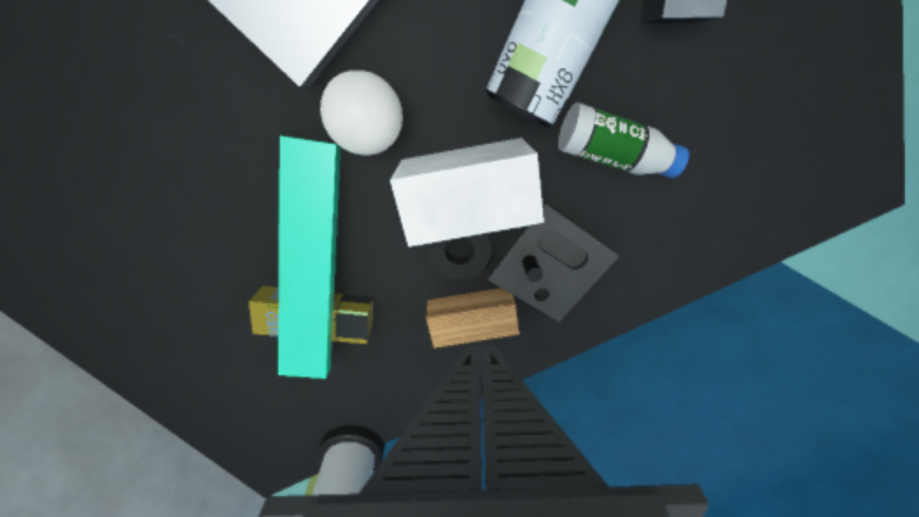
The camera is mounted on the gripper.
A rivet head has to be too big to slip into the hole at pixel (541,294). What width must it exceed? 0.018 m
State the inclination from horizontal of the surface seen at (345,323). 0°
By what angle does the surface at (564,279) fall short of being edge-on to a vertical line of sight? 90°
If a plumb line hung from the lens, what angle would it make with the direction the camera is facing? 25°
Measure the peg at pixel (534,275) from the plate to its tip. 0.032 m
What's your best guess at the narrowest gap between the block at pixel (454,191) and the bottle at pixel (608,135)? 0.032 m
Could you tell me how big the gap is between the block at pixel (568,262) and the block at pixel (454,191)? 0.013 m
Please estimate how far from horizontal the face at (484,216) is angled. 0°
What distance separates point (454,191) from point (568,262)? 0.172 m
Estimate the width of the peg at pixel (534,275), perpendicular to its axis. 0.016 m
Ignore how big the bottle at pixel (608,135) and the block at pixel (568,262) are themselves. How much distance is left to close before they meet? 0.052 m
